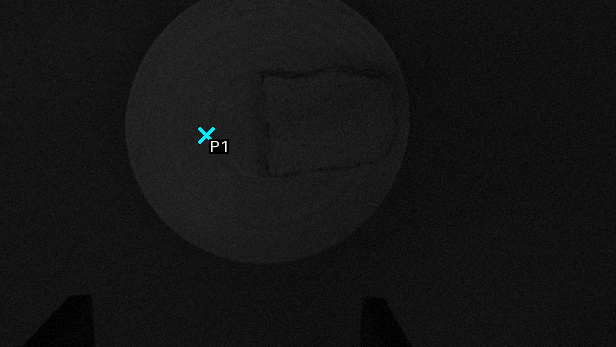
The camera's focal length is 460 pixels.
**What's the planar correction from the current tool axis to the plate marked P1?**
I'd say 44 mm left and 50 mm up.

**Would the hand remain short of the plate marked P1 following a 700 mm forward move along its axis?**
No.

